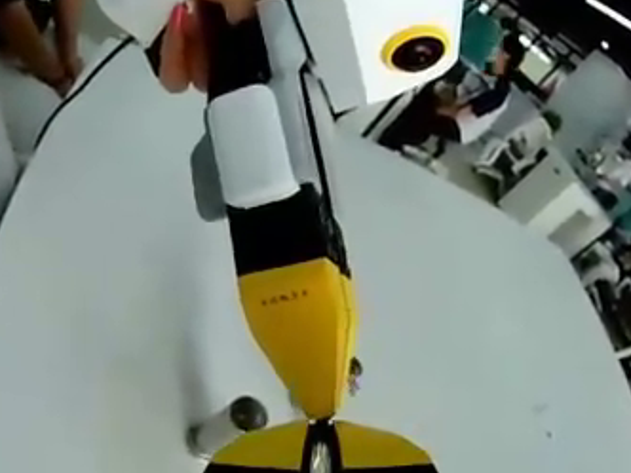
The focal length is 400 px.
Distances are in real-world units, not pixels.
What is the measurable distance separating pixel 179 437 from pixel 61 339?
91mm

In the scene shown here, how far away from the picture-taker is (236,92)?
11.0 centimetres

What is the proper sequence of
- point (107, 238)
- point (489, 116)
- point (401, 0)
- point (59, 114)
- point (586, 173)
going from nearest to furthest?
point (401, 0) → point (107, 238) → point (59, 114) → point (489, 116) → point (586, 173)

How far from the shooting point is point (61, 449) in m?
0.158

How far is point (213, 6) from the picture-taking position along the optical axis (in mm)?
144

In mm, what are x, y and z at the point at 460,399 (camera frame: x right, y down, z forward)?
(146, 161, 360)

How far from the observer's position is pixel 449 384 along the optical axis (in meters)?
0.366

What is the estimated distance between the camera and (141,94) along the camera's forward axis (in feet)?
1.278

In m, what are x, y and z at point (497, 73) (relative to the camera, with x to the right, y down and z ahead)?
(1.032, -0.927, 1.994)

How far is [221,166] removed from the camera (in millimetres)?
111

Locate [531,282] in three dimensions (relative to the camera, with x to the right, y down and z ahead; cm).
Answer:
(40.5, 8.3, 67.7)

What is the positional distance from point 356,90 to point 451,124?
233.1 cm

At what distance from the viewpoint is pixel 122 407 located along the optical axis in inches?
7.67

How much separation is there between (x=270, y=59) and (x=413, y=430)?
0.300 meters

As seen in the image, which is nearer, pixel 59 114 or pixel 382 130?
pixel 59 114

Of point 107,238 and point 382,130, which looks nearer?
point 107,238

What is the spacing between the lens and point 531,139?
3.101 meters

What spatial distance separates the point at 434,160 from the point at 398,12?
259.7 centimetres

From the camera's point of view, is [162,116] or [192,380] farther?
[162,116]

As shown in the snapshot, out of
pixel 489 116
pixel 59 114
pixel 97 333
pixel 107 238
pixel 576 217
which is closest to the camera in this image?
pixel 97 333

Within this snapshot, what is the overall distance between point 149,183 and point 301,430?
27.2 centimetres

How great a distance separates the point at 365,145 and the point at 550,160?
125.09 inches

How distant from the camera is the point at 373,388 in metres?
0.310
